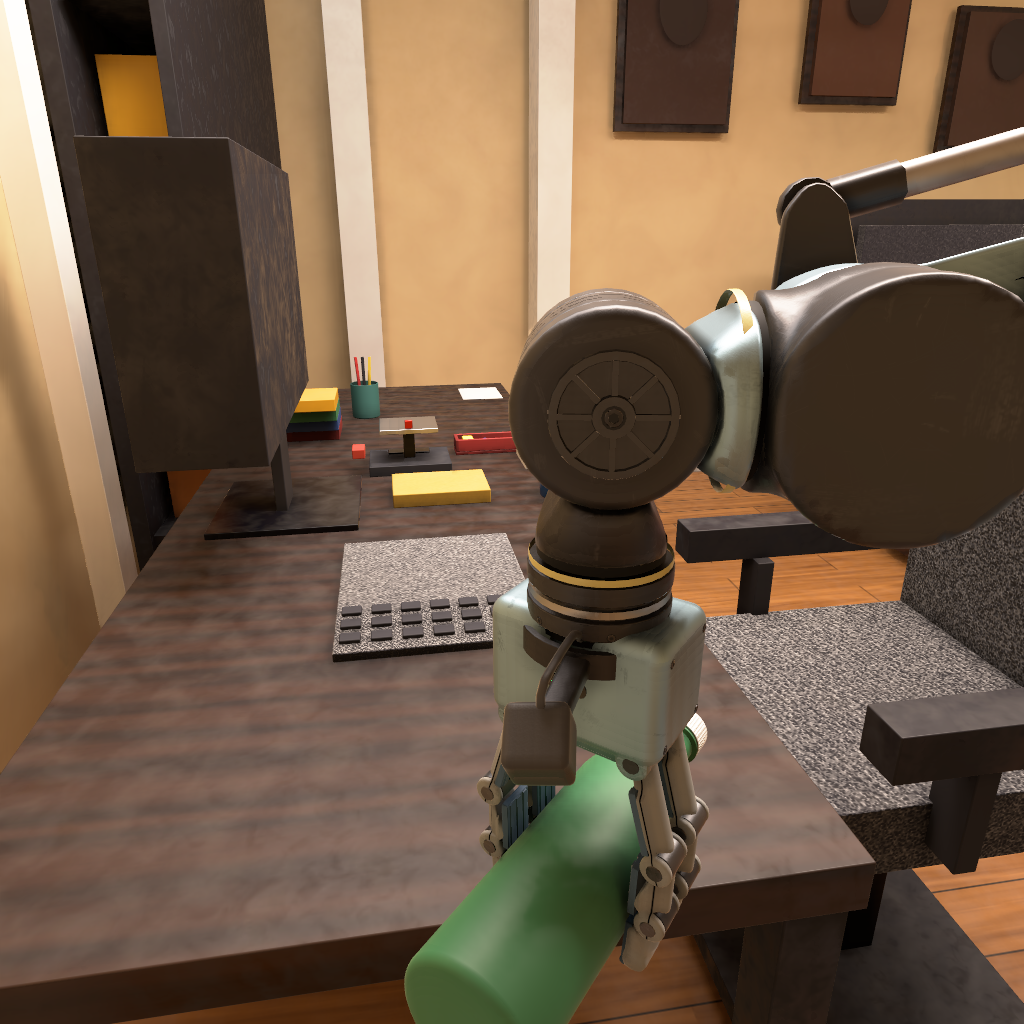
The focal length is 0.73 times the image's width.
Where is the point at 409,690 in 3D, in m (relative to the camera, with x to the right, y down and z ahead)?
(-0.114, 0.198, 0.841)

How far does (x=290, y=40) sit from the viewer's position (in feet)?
10.282

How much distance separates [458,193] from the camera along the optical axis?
3.440 metres

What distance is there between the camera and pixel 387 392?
7.764 ft

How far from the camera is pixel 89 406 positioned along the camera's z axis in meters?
1.343

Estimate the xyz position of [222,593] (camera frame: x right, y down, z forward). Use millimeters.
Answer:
(-407, 115, 1067)

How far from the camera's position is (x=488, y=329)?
3.673 metres

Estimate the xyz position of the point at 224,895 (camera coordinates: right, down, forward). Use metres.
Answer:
(-0.221, 0.295, 0.583)

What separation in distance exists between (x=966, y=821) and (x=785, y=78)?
11.871 feet

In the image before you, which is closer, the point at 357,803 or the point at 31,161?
the point at 357,803

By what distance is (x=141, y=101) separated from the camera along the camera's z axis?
1.628 meters

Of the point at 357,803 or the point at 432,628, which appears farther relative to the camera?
the point at 432,628

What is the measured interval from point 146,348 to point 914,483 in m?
0.928

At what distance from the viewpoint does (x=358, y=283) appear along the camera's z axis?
3278 millimetres

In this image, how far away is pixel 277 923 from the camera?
0.560m

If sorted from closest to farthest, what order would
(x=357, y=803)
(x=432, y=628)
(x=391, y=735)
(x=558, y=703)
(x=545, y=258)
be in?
(x=558, y=703)
(x=357, y=803)
(x=391, y=735)
(x=432, y=628)
(x=545, y=258)

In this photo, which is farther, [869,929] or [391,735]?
[869,929]

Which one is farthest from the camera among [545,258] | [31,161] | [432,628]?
[545,258]

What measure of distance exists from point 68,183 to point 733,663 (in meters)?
1.580

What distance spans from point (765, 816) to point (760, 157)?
11.995 ft

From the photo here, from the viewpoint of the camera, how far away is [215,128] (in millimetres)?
1882

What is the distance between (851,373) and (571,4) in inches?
135.20

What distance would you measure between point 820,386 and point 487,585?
83.3cm
